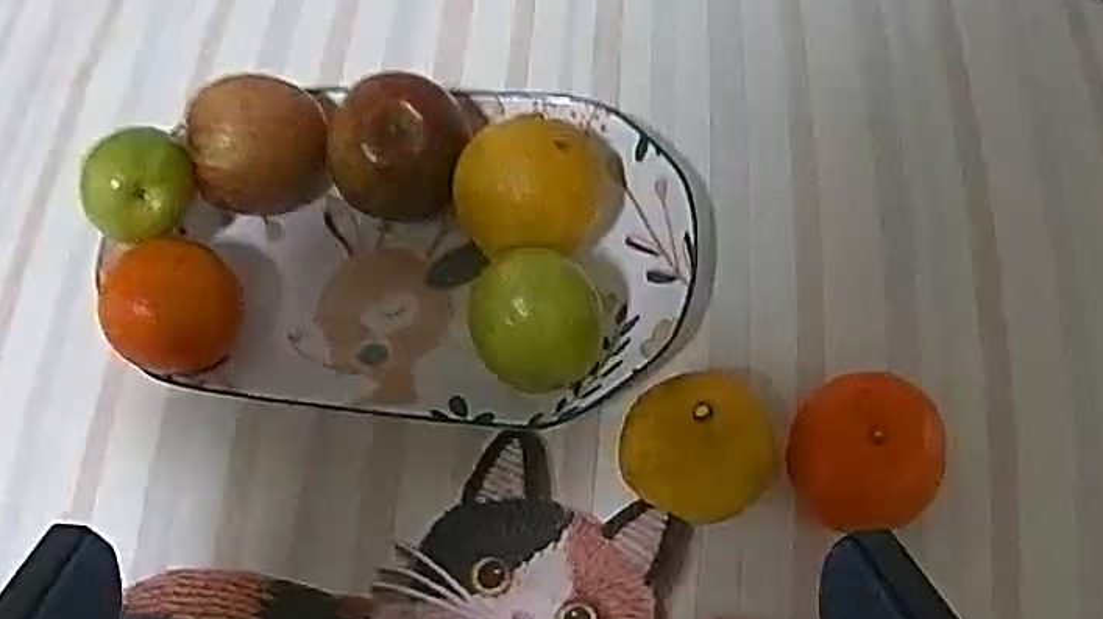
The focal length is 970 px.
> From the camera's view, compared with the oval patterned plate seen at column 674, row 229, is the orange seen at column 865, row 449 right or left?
Right
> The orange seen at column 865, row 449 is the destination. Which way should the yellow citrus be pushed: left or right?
Right
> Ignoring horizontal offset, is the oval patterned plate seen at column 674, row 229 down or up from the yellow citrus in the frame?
Up
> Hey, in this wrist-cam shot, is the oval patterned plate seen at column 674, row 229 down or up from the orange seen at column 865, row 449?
Up
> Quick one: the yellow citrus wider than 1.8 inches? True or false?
True
